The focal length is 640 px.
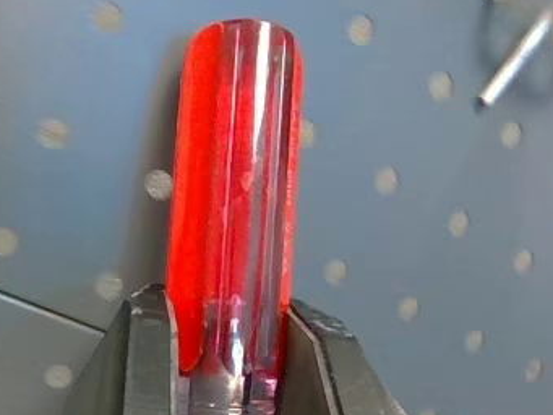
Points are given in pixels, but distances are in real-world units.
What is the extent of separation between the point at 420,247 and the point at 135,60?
0.278ft

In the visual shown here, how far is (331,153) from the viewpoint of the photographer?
15.9 cm

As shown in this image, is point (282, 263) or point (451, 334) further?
point (451, 334)

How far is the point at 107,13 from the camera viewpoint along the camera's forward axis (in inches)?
5.32

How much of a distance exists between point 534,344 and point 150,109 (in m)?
0.127

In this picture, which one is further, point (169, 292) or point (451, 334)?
point (451, 334)

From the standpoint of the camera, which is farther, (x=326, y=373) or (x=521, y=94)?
(x=521, y=94)

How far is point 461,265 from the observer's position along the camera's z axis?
17.5cm

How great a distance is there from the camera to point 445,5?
0.166m

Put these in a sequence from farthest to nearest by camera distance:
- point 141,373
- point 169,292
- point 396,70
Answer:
1. point 396,70
2. point 169,292
3. point 141,373

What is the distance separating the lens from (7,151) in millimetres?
129

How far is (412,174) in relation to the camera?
0.168m

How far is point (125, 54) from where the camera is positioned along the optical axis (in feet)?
0.452

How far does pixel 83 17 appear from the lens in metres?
0.133

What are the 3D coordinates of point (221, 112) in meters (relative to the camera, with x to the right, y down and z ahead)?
(-0.010, -0.017, 0.120)

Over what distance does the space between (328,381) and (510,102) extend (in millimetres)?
109

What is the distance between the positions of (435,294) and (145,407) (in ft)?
0.355

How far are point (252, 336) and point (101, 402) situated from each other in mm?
37

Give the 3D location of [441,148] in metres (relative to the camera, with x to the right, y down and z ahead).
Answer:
(0.041, -0.014, 0.171)

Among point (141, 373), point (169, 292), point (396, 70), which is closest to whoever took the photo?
point (141, 373)

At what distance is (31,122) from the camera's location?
0.430ft

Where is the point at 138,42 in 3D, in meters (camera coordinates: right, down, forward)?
(-0.030, -0.035, 0.139)

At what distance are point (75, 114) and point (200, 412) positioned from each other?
2.68 inches
